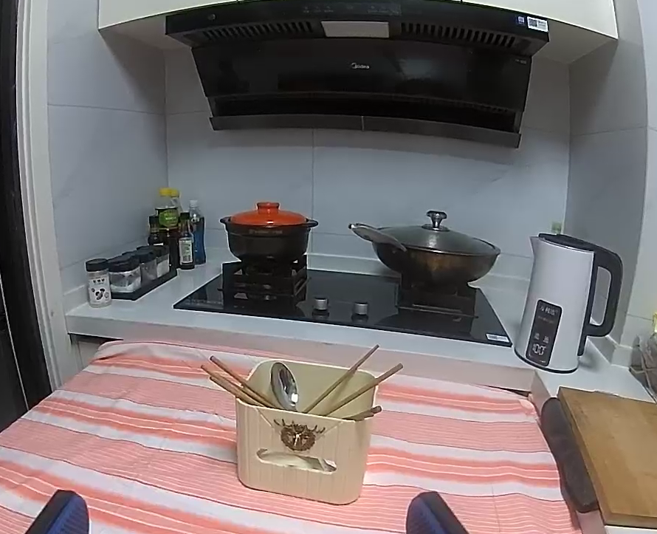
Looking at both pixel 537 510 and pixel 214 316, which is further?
pixel 214 316

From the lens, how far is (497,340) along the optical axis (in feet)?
2.956

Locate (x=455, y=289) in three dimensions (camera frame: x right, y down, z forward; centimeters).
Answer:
(30.2, 4.4, 105.0)

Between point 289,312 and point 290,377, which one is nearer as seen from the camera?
point 290,377

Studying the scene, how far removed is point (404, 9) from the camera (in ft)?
2.910

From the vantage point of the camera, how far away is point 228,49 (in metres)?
1.105

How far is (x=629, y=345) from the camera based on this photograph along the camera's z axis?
0.828 metres

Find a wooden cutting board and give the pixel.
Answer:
(638, 459)

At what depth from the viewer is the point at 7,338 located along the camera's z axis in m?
0.903

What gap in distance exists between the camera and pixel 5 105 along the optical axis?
755mm

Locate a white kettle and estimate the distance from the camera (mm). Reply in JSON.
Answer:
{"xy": [568, 302], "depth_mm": 754}

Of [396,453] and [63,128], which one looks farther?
[63,128]

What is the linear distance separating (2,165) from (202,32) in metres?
0.561

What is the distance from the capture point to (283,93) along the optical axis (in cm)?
118.6

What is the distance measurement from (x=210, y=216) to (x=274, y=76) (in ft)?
1.715

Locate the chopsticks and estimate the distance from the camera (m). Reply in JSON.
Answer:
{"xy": [361, 391], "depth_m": 0.551}

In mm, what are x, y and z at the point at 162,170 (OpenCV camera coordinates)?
(-517, -330, 1382)

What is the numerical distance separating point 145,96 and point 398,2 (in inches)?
30.95

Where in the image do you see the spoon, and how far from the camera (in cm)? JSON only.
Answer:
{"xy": [287, 387], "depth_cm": 58.8}

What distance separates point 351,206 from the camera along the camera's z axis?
1376 millimetres

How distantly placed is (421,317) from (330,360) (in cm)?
27.1
